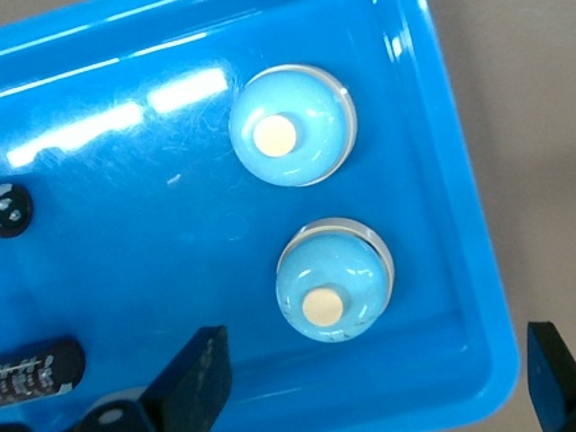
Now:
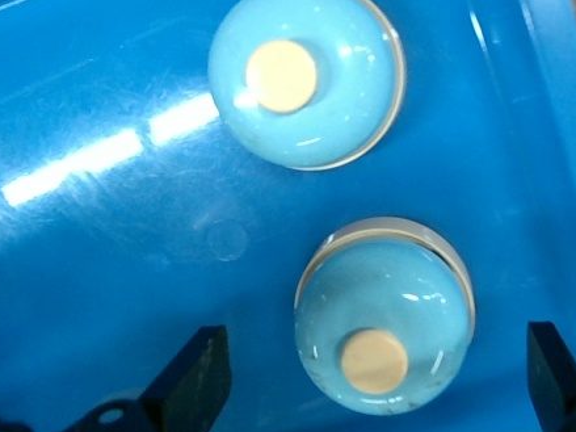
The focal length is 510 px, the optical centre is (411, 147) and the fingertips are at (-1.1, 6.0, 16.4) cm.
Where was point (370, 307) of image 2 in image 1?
[324, 275]
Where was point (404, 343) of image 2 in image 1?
[343, 297]
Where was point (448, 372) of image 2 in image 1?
[369, 317]
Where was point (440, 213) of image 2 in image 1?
[376, 217]
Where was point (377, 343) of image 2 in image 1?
[325, 296]
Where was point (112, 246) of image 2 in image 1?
[155, 225]
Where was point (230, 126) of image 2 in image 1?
[240, 159]
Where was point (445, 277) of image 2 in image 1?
[373, 260]
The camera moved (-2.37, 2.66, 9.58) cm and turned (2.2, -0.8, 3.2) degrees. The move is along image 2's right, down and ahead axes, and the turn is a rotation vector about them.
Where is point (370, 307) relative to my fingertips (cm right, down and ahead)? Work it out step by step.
Match in image 1: (324, 275)
Lens distortion: small
Without the rotation = (324, 275) rotated by (-2.2, 0.8, -3.2) degrees = (338, 300)
Parallax in x = 338 - 370 = -32 px
Pixels from centre = 338 - 411 = -73 px
Depth = (focal length * move right - pixels from centre * move ahead) / parallax = (510 * (-2.37) - (-73) * 9.58) / (-32) = (-1208.7 - (-699.34)) / (-32) = -509.36 / (-32) = 15.9 cm
Right of the camera = (x - centre x) * depth / focal length = (370 - 411) * 15.9 / 510 = -1.3 cm
Down from the camera = (y - centre y) * depth / focal length = (307 - 147) * 15.9 / 510 = 5.0 cm
From the fingertips = (right, down, depth) - fingertips = (-1.3, 5.0, 15.9) - (-1.1, 6.0, 16.4) = (-0.2, -1.0, -0.5) cm
Between the fingers? yes
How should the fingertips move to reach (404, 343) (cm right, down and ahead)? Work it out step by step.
Match in image 1: (343, 297)
Lens distortion: small
Without the rotation = (343, 297) rotated by (-2.2, 0.8, -3.2) degrees = (359, 322)
Parallax in x = 359 - 404 = -45 px
Pixels from centre = 359 - 411 = -52 px
Depth = (focal length * move right - pixels from centre * move ahead) / parallax = (510 * (-2.37) - (-52) * 9.58) / (-45) = (-1208.7 - (-498.16)) / (-45) = -710.54 / (-45) = 15.8 cm
Right of the camera = (x - centre x) * depth / focal length = (404 - 411) * 15.8 / 510 = -0.2 cm
Down from the camera = (y - centre y) * depth / focal length = (343 - 147) * 15.8 / 510 = 6.1 cm
From the fingertips = (right, down, depth) - fingertips = (-0.2, 6.1, 15.8) - (-1.1, 6.0, 16.4) = (0.9, 0.1, -0.6) cm
Between the fingers? yes
